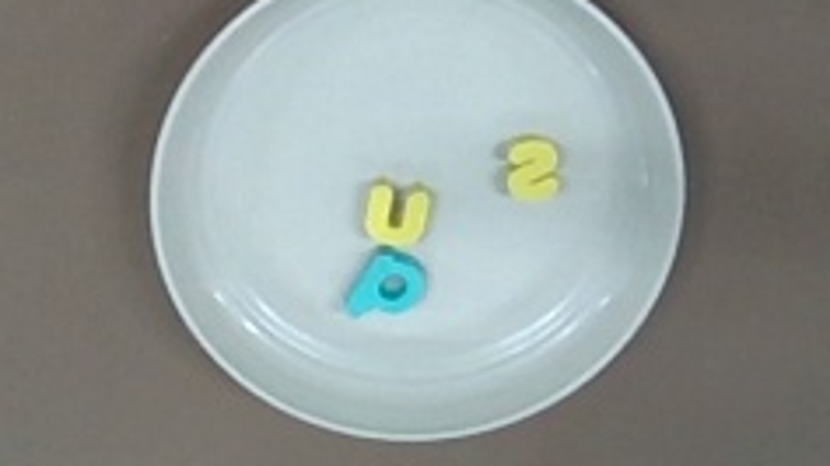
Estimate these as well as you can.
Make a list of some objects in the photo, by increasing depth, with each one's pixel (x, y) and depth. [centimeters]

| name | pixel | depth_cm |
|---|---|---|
| yellow letter | [534, 166] | 51.4 |
| yellow letter | [400, 218] | 52.3 |

